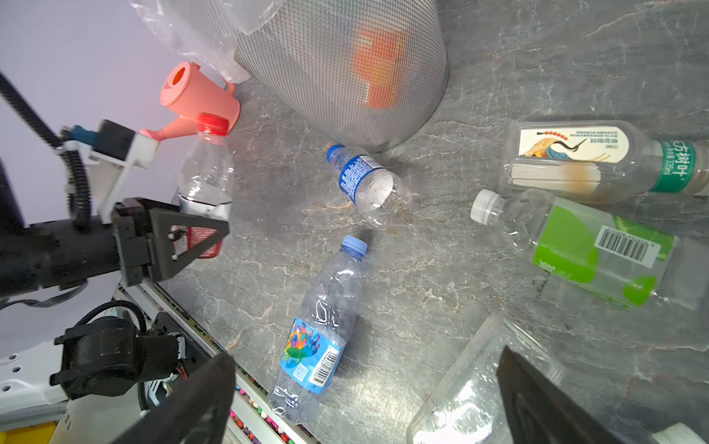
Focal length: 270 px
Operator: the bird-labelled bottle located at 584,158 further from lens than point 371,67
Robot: No
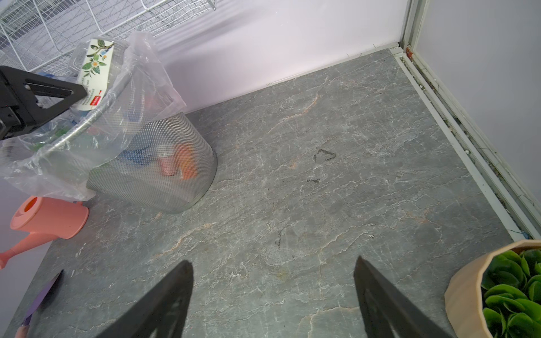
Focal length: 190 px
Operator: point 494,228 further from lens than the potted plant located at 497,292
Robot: Yes
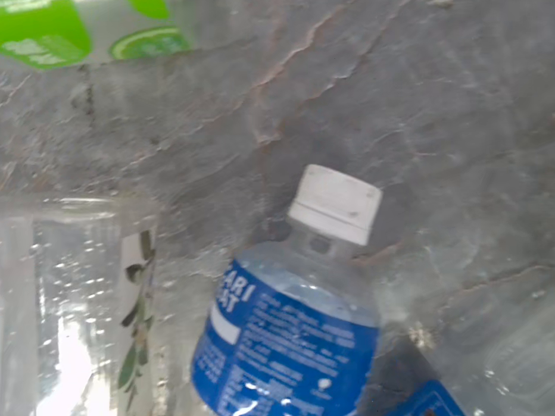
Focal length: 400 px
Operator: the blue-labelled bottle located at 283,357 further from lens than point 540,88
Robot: No
